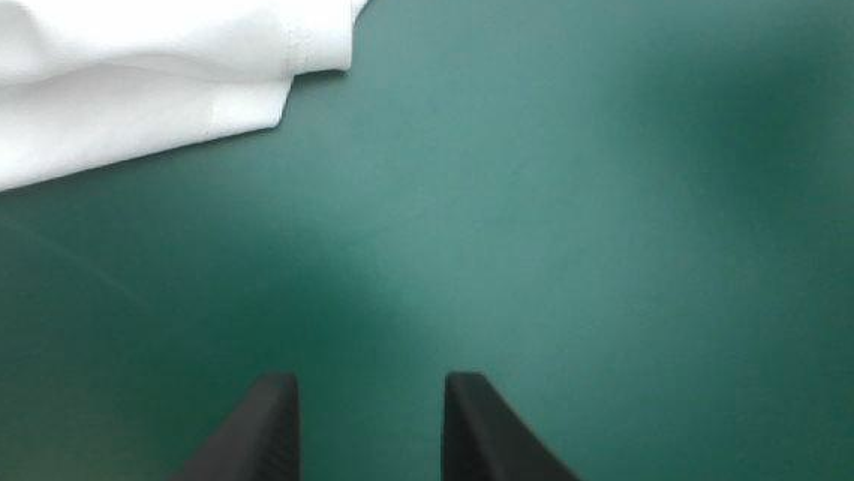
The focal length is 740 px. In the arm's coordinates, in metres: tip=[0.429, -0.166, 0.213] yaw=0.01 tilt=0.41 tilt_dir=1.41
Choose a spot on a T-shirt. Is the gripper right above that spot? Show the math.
T-shirt: at (108, 44)
Spot straight below the gripper: (348, 338)
Gap right in the image ≈ -0.069 m
Gap up in the image ≈ 0.095 m
Image right, in the arm's axes = (cos(yaw), sin(yaw)) = (cos(0.01), sin(0.01)) = (1.000, 0.010)
Image up, in the arm's axes = (-sin(yaw), cos(yaw)) = (-0.010, 1.000)
Move = gap right × image right + gap up × image up = -0.069 × (1.000, 0.010) + 0.095 × (-0.010, 1.000) = (-0.070, 0.094) m
Target = tip + move = (0.429, -0.166) + (-0.070, 0.094) = (0.359, -0.072) m
Distance to move = √((-0.070)² + 0.094²) = 0.117 m
Lined up (within 0.02 m)? 0.117 ≥ 0.02, so no
